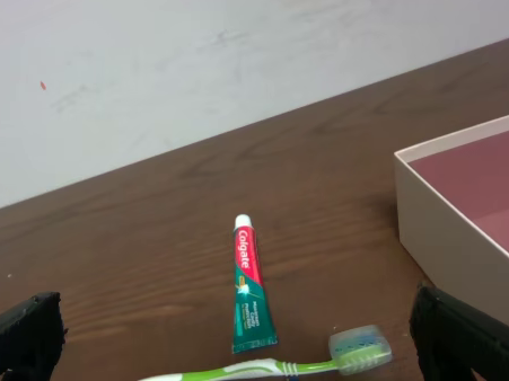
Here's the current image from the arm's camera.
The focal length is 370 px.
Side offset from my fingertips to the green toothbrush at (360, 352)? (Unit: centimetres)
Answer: right by 8.5 cm
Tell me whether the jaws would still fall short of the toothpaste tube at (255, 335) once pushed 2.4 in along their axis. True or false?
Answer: true
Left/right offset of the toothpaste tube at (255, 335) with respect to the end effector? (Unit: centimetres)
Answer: right by 2.0 cm
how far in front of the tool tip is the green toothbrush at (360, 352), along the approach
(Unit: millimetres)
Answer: 92 mm
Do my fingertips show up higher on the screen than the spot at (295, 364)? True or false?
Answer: true
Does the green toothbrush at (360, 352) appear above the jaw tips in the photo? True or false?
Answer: false
